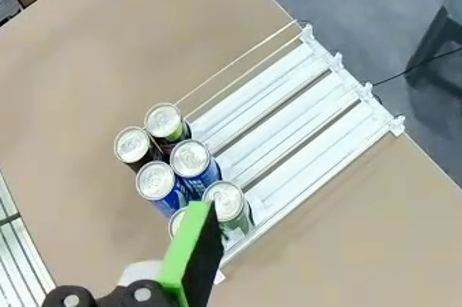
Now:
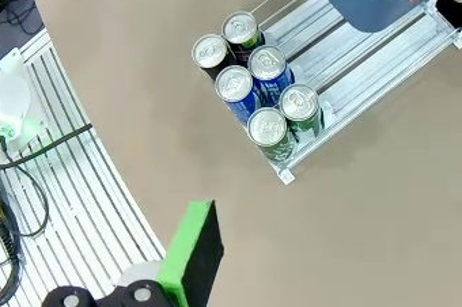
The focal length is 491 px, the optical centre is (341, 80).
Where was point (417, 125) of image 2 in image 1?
[354, 219]
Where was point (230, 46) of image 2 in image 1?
[154, 140]
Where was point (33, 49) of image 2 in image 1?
out of view
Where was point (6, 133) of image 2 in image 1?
out of view
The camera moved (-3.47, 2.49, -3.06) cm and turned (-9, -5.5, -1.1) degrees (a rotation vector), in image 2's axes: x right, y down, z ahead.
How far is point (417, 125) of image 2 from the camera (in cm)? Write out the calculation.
Same point in image 1: (354, 219)
Lens distortion: too large to triangulate
Estimated depth ≈ 76.5 cm
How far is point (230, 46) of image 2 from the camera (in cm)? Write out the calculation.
Same point in image 1: (154, 140)
Lens distortion: too large to triangulate
Estimated depth ≈ 70.4 cm
